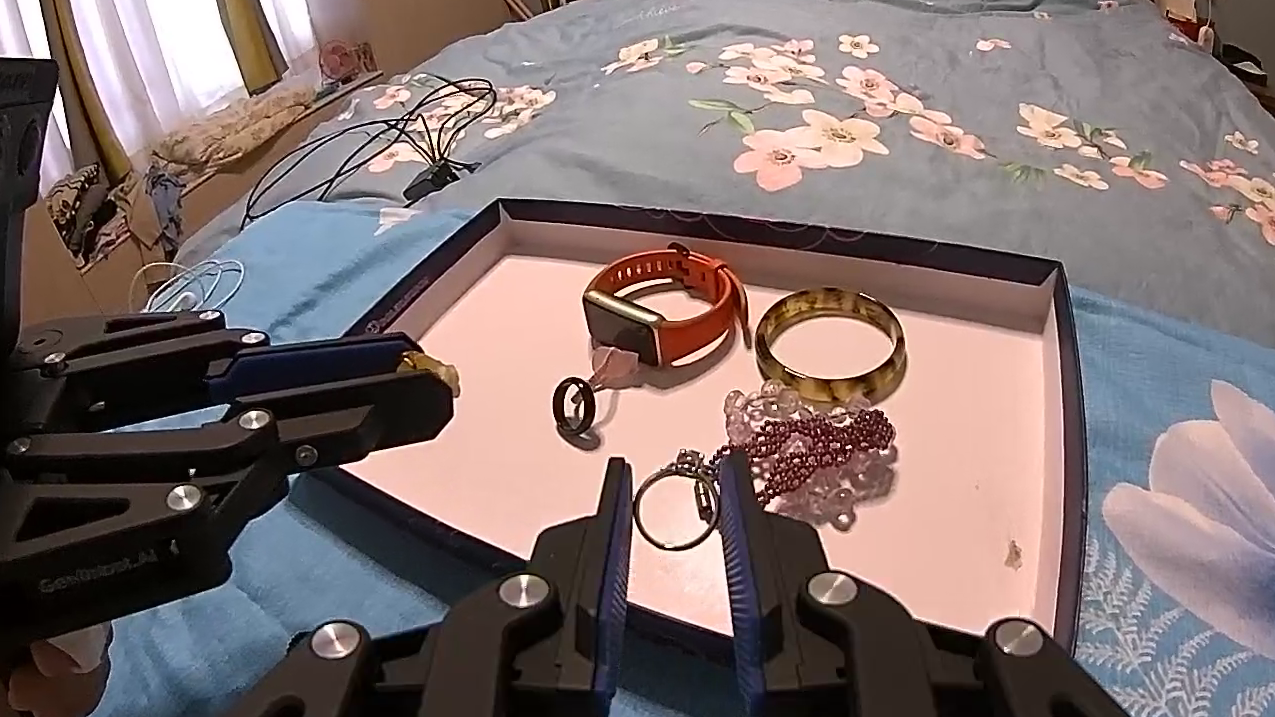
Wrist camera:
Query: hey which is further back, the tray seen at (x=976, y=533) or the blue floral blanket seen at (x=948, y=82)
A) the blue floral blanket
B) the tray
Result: A) the blue floral blanket
